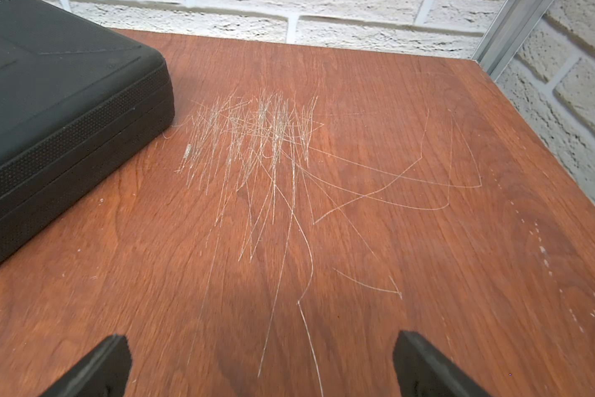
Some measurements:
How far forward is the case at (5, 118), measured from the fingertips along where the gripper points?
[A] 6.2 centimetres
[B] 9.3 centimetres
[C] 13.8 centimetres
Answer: [B] 9.3 centimetres
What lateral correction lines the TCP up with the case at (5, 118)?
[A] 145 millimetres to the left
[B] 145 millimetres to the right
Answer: [A] 145 millimetres to the left
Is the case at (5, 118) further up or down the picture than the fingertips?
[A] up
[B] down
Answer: [A] up
